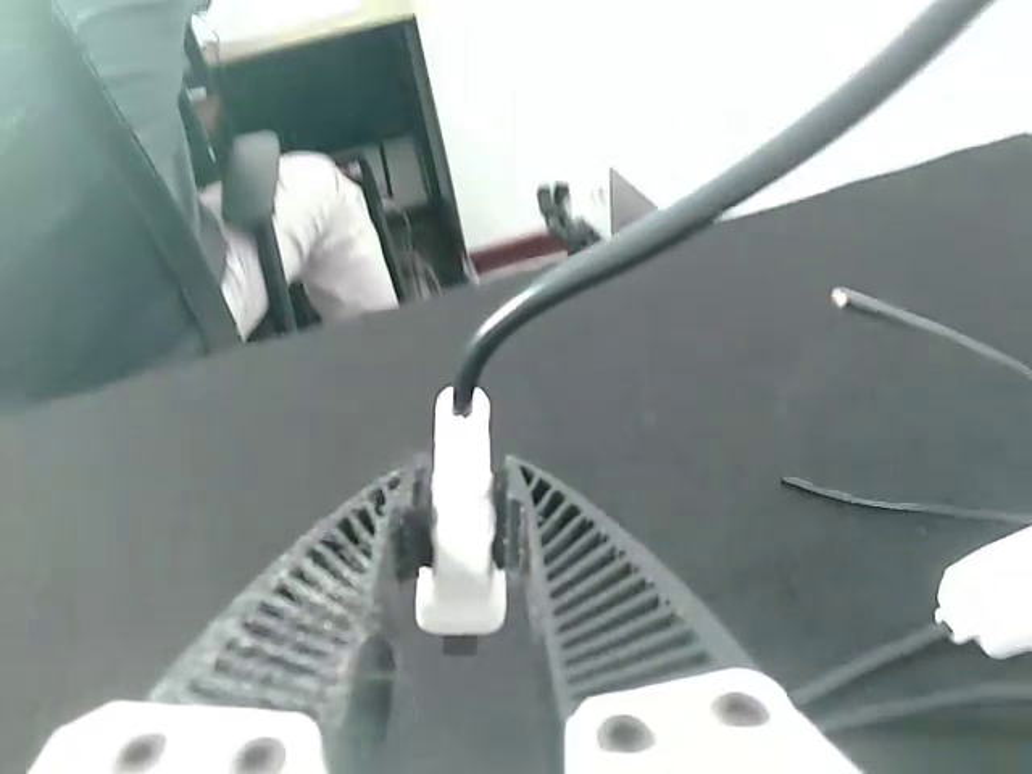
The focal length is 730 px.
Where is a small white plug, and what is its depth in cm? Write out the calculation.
Pixel: (463, 550)
Edges: (461, 415), (461, 636)
Size in the image = 636 - 415 = 221 px
True size: about 4.1 cm
Distance from the camera = focal length * true size / size in the image = 730 * 4.1 / 221 = 13.5 cm
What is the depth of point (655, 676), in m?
0.085
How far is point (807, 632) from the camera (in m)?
0.253
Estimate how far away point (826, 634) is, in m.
0.251
